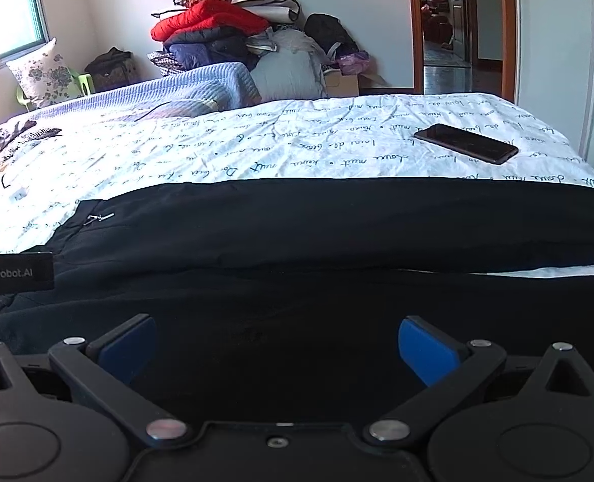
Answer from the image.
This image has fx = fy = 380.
* **pixel x=321, y=173 or pixel x=290, y=136 in front:** pixel x=321, y=173
* **closer: pixel x=256, y=473 or pixel x=417, y=29:** pixel x=256, y=473
* **bed pixel:** x=327, y=135
